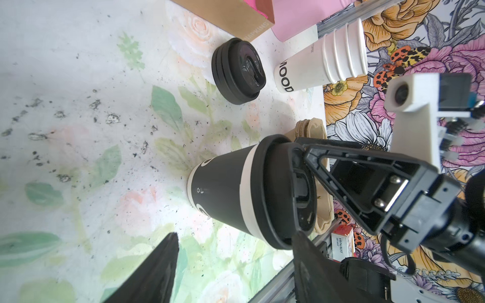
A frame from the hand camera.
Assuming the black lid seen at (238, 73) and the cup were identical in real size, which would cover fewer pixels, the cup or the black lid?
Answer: The black lid.
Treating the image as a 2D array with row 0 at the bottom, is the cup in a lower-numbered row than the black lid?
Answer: Yes.
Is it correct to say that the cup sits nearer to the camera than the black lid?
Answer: Yes.
